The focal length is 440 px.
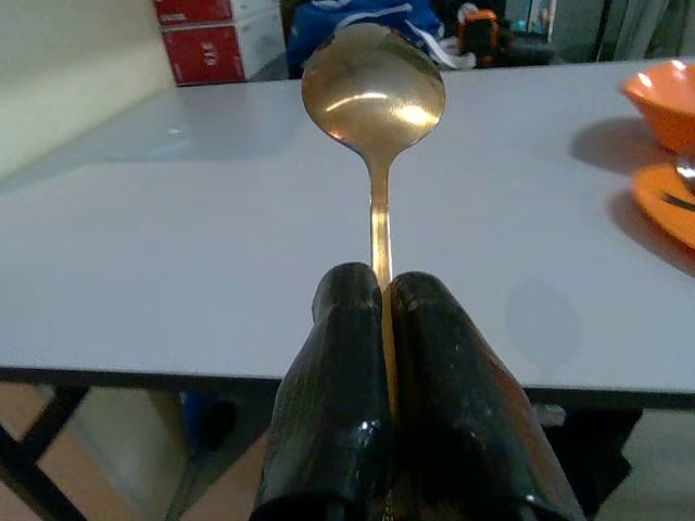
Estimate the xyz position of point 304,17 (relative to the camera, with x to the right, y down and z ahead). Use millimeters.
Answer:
(-77, -437, 808)

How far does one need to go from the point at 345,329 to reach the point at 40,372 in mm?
243

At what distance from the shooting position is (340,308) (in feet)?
0.24

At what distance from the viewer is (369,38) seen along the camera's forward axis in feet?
0.43

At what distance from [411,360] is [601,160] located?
0.40 m

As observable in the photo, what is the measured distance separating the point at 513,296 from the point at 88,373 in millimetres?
237

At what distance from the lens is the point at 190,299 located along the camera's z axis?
275mm

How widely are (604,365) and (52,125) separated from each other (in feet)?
2.29

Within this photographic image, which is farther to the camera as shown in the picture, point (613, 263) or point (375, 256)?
point (613, 263)

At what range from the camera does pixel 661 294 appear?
243mm

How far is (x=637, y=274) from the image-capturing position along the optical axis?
259 millimetres

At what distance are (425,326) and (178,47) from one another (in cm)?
90.1

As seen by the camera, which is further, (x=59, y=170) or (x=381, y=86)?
(x=59, y=170)

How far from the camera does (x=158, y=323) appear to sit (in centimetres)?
25.9

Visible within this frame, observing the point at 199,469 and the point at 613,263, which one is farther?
the point at 199,469

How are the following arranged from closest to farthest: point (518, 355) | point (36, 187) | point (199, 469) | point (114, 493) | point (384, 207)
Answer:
point (384, 207) < point (518, 355) < point (36, 187) < point (114, 493) < point (199, 469)

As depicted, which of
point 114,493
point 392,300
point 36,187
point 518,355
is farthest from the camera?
point 114,493

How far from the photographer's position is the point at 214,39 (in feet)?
2.64

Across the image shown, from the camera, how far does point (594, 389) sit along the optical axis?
198mm

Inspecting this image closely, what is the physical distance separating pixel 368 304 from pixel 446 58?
0.84 m

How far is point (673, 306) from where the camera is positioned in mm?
236

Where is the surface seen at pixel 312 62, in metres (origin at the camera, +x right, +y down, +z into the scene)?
(-0.010, -0.058, 0.133)

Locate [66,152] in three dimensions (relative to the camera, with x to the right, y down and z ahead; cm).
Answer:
(-34.4, -12.8, 54.2)
